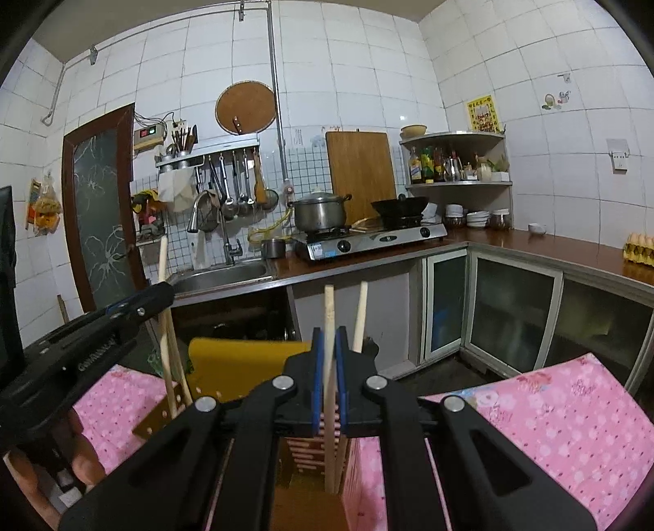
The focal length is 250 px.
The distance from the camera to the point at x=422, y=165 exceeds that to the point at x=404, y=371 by 0.3 m.
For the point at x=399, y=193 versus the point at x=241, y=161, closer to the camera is the point at x=241, y=161.
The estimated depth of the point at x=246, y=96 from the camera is 1.2 m.
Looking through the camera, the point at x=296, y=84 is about 1.3 m away.
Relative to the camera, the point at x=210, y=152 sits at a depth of 1.1 m.
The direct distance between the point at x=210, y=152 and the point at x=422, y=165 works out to 1.3 m.
